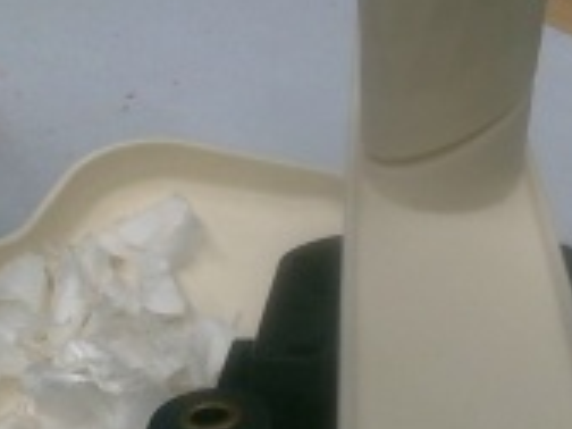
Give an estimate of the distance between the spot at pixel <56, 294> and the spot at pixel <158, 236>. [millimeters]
42 mm

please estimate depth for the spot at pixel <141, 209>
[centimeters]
29.3 cm

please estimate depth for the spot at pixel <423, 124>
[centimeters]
9.7 cm

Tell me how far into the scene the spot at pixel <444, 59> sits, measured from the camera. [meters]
0.091 m

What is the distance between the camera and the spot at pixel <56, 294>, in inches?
9.6 in

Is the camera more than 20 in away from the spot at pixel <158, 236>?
nope

